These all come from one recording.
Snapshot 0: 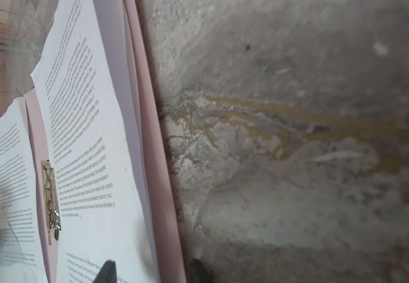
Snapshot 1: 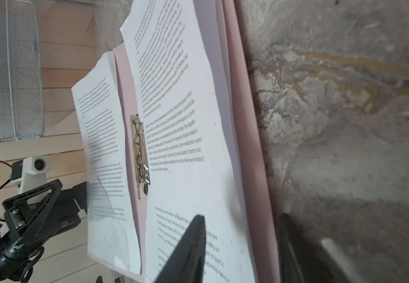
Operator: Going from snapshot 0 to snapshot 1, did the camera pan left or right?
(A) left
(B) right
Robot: A
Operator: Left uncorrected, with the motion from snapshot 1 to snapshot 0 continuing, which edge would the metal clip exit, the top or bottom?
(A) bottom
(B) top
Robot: A
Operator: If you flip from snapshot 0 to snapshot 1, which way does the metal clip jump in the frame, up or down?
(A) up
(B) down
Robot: A
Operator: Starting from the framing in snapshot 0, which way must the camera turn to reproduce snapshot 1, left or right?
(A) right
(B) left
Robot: B
